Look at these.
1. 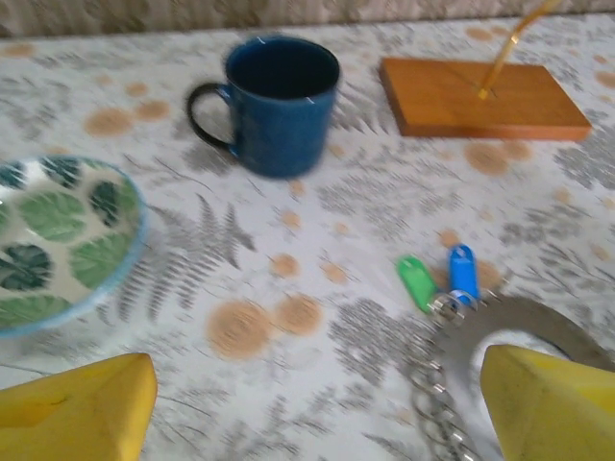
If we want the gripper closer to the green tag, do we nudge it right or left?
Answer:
Right
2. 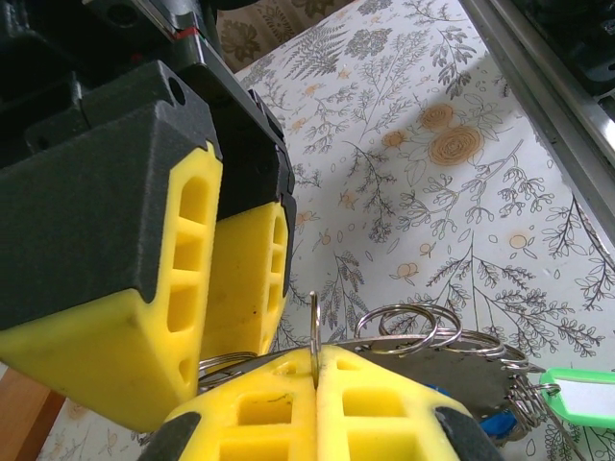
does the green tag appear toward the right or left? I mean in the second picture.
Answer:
Right
